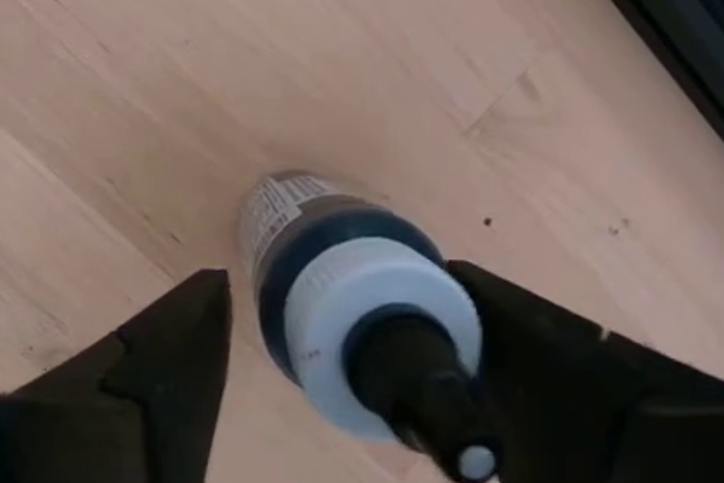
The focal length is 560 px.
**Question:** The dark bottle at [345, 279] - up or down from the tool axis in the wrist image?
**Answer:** Up

